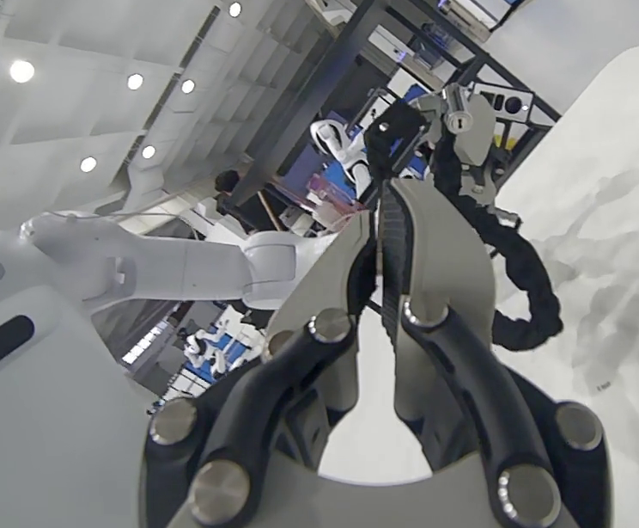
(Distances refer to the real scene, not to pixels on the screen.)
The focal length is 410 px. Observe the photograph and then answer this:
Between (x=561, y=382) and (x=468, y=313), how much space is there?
32.7 centimetres

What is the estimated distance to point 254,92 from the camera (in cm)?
727.5

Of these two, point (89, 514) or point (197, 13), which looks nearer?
point (89, 514)

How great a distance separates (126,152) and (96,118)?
105.4 centimetres

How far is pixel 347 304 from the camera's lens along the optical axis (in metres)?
0.101

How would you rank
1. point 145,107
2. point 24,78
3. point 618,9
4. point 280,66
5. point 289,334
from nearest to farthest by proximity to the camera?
1. point 289,334
2. point 618,9
3. point 24,78
4. point 145,107
5. point 280,66

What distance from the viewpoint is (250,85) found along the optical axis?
283.95 inches

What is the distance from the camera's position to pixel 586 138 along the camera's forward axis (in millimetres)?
544

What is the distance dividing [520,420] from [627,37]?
10.286 feet

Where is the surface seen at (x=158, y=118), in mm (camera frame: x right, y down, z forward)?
(-2560, -2288, 6645)

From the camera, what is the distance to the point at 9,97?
4.153 meters

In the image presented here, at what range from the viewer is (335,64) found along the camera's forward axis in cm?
113.9

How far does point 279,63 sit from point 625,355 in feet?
25.692

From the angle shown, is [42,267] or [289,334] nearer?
[289,334]

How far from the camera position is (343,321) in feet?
0.294

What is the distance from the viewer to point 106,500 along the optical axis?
0.396 m

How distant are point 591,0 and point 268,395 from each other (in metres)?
4.603

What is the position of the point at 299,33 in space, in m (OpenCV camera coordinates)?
(-0.447, -4.097, 7.015)

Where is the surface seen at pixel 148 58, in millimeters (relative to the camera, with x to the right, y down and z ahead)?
(-2243, -2644, 5337)

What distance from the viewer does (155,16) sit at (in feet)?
16.134

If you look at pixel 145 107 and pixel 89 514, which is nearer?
pixel 89 514

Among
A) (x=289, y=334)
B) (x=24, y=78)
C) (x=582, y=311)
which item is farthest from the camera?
(x=24, y=78)

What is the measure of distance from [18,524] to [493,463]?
1.326ft
